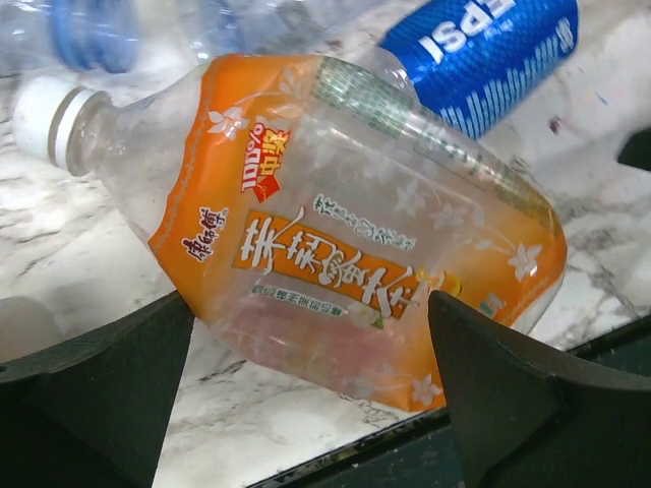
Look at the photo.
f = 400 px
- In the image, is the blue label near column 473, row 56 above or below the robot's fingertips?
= above
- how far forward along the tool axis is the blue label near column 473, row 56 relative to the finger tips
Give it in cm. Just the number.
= 8.3
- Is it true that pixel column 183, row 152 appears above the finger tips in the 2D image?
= yes
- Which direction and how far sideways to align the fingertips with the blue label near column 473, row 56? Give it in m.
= right by 0.066
